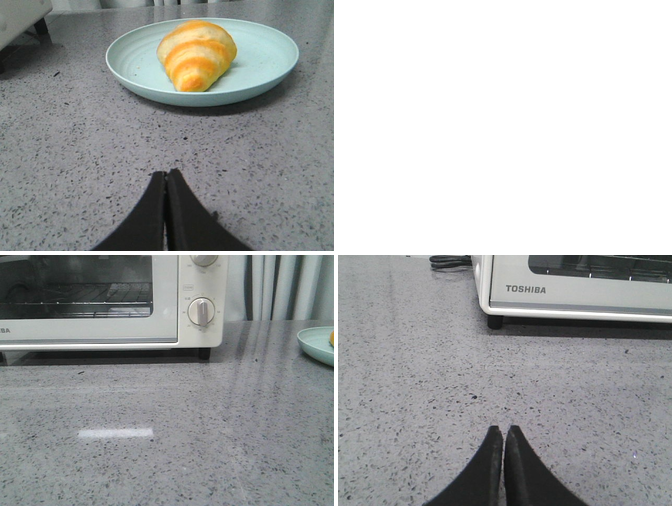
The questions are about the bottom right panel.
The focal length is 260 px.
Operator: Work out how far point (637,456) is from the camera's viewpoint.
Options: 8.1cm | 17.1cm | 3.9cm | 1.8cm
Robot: 17.1cm
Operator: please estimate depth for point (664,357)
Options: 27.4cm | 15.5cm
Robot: 27.4cm
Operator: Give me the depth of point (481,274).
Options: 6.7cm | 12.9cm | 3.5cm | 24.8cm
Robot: 24.8cm
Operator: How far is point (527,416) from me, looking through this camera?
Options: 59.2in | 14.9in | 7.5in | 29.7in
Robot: 7.5in
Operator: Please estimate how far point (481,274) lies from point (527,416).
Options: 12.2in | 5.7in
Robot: 5.7in
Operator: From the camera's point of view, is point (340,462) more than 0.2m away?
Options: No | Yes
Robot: No
